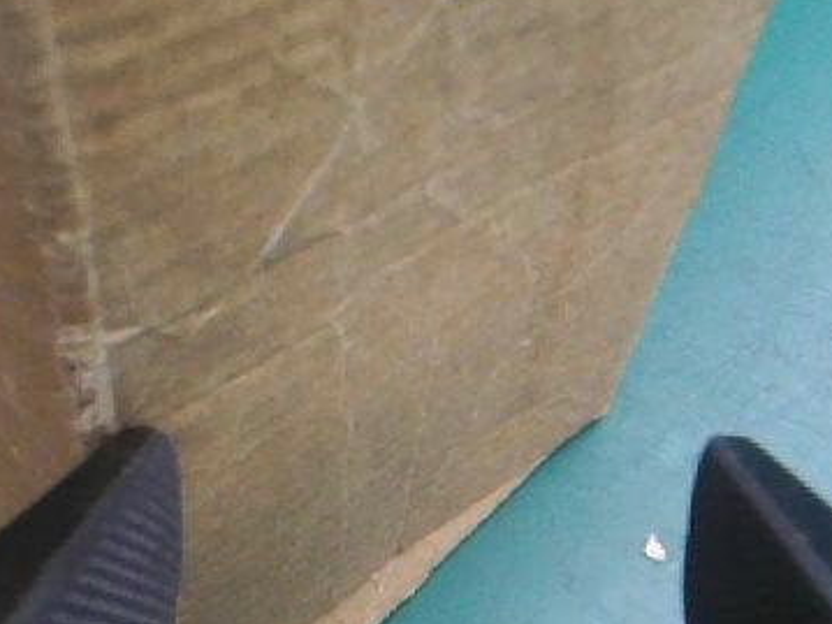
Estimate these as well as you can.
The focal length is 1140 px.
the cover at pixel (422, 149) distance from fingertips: 3.9cm
